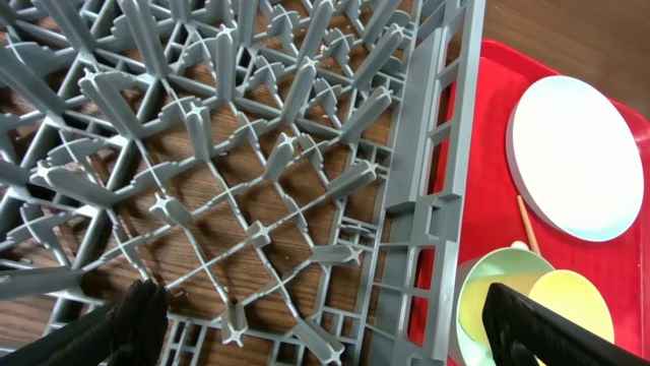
Give me the range from the camera to the surface at x=342, y=96.

0.297 m

The surface at x=555, y=224 or the surface at x=398, y=325: which one is farther away from the camera?

the surface at x=555, y=224

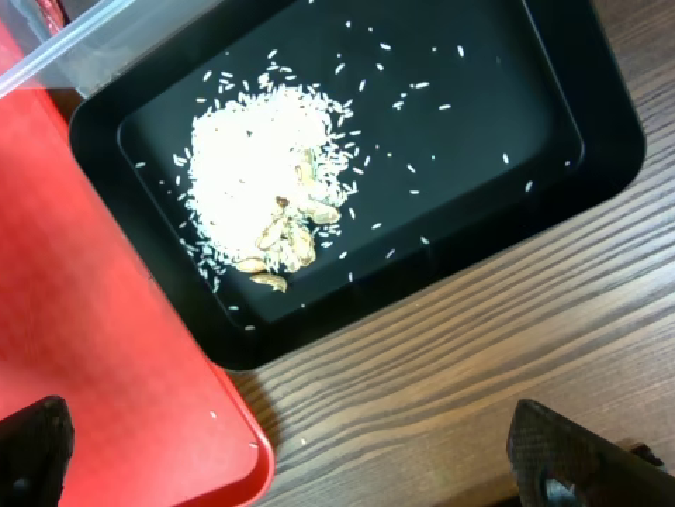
Give me the range from the camera to the surface at x=137, y=88.

0.253 m

The surface at x=384, y=389 or the surface at x=643, y=468: which one is farther away from the camera?

the surface at x=384, y=389

